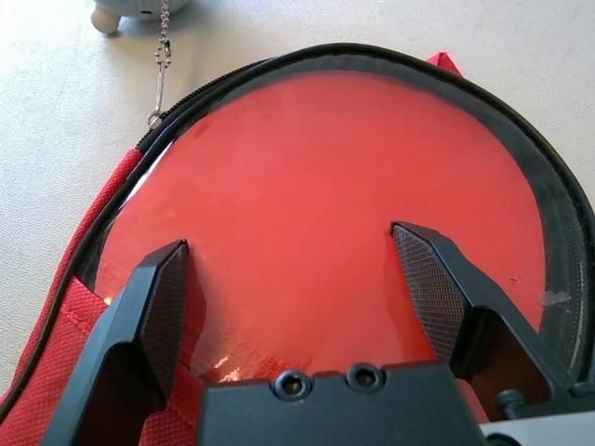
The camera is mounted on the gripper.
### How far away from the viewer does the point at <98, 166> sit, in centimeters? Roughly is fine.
Close to 16 centimeters.

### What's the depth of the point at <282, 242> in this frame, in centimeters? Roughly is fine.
It's roughly 12 centimeters from the lens.

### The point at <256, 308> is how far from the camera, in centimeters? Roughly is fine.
The depth is 11 centimeters.

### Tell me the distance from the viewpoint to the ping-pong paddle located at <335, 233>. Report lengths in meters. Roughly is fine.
0.12 meters.

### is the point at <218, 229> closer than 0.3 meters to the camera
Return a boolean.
True

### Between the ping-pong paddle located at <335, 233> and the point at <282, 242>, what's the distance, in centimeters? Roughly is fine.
Roughly 2 centimeters.

